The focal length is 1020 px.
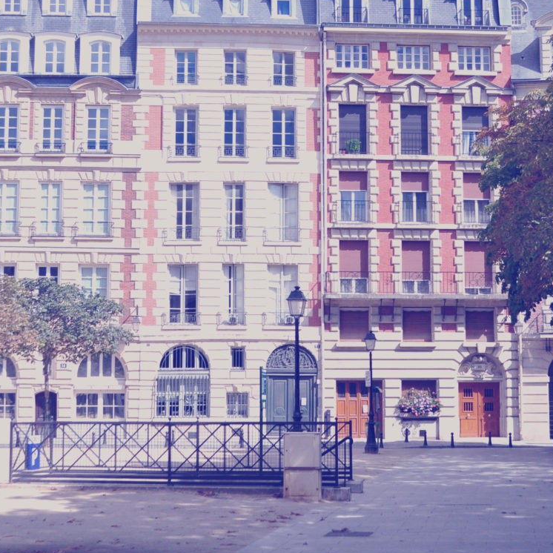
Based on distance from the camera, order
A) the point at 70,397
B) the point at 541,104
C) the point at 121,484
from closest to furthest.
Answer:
the point at 121,484, the point at 541,104, the point at 70,397

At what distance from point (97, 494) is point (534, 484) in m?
9.83

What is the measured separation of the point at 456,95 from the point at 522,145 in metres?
16.9

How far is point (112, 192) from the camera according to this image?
1667 inches

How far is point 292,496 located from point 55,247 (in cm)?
2414

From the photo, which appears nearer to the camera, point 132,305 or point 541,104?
point 541,104

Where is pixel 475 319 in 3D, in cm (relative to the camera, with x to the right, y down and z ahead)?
(843, 183, 4355)

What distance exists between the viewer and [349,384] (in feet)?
141

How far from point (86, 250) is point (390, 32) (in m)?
15.9

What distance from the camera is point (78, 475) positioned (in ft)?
74.1

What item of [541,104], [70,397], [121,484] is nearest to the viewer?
[121,484]

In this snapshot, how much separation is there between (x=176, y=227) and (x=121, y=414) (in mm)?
7977

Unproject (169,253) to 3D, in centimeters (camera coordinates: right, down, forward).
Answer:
(-443, -97, 4238)

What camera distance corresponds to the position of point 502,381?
43.4 m

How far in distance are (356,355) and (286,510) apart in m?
24.3

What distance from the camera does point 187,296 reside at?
42.5 meters

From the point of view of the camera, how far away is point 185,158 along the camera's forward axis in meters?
42.7

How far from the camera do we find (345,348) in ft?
141

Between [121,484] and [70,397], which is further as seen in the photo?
[70,397]

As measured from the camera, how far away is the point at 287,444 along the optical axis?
20372 millimetres

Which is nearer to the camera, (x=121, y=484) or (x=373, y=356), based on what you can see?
(x=121, y=484)

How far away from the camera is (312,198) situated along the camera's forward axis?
1696 inches

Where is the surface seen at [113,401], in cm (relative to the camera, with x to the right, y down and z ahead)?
(-663, 506, 4189)
